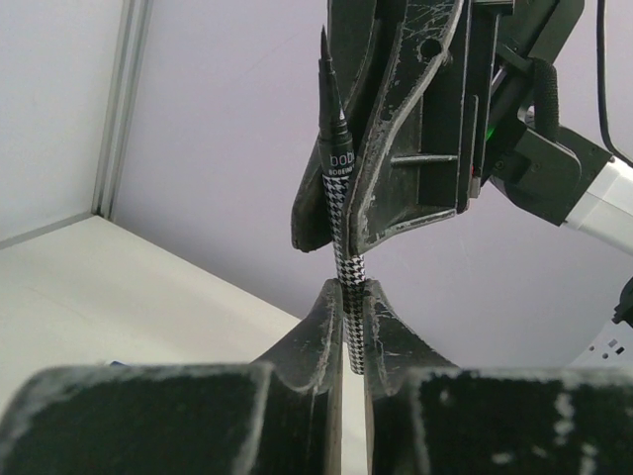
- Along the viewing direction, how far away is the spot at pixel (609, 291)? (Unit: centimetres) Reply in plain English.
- In this image, the depth of the spot at pixel (609, 291) is roughly 66.0 cm.
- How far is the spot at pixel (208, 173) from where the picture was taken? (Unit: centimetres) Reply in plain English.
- The distance between the lens and the spot at pixel (208, 173) is 80.5 cm.
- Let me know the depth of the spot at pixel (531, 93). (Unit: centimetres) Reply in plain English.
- From where the picture was taken, the spot at pixel (531, 93) is about 23.9 cm away.
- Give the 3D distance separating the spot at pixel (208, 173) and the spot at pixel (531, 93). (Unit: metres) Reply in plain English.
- From the spot at pixel (208, 173) to the spot at pixel (531, 93) it is 0.653 m.
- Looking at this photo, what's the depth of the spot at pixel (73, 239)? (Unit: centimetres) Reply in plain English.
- The camera sees the spot at pixel (73, 239) at a depth of 76.1 cm.
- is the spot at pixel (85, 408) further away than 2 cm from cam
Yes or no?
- Yes
